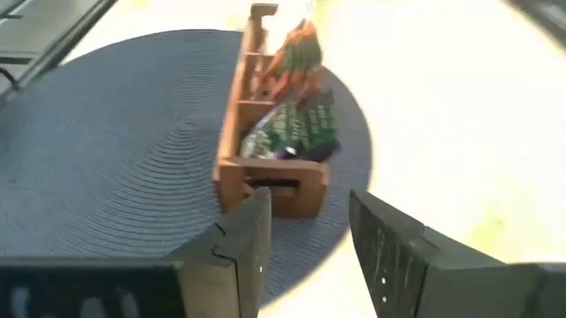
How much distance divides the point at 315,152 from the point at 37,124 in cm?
28.6

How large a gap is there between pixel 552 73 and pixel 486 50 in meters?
0.087

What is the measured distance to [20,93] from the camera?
316mm

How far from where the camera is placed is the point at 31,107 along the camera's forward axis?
303 mm

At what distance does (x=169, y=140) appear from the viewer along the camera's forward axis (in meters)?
0.284

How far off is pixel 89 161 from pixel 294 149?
0.648ft

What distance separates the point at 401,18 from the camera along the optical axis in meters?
0.483

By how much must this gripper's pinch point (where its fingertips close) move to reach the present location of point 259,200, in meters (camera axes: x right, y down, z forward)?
(-0.018, -0.006, -0.017)

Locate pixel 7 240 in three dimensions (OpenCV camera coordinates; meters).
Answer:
(-0.205, 0.060, 0.210)

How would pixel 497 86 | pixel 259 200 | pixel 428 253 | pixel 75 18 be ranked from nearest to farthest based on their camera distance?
pixel 428 253 → pixel 259 200 → pixel 497 86 → pixel 75 18

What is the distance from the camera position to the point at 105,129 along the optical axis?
0.289m

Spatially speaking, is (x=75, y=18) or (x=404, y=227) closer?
(x=404, y=227)

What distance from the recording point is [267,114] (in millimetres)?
232

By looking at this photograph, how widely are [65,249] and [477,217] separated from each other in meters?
0.330

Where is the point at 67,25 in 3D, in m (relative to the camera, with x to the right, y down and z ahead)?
(-0.319, -0.198, 0.417)

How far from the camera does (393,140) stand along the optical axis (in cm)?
29.9

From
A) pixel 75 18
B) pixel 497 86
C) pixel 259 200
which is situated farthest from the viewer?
pixel 75 18

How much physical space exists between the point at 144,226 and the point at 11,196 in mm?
118

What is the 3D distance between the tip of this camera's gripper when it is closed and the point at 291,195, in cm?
10.4

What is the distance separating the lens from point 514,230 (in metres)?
0.238

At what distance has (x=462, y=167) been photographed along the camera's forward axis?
28.0cm

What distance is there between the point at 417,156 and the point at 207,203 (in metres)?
0.208

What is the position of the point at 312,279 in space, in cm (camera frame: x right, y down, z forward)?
(2.0, 8.7, 20.6)

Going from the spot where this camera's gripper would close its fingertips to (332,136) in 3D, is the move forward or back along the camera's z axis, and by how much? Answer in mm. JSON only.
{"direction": "forward", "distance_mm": 99}

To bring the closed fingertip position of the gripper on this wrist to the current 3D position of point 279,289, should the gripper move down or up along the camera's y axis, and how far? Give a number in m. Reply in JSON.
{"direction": "down", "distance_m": 0.073}

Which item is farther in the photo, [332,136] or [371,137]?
[371,137]
